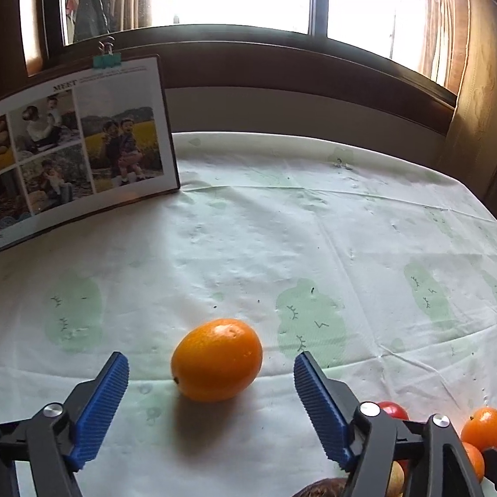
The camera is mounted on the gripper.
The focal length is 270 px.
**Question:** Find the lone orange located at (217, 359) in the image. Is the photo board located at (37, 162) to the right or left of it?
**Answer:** left

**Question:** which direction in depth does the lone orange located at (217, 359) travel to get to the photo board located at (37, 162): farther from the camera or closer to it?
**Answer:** farther

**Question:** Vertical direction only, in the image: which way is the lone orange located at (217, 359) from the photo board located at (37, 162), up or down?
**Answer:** down

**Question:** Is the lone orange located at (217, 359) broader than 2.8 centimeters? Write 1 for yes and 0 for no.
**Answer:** 1

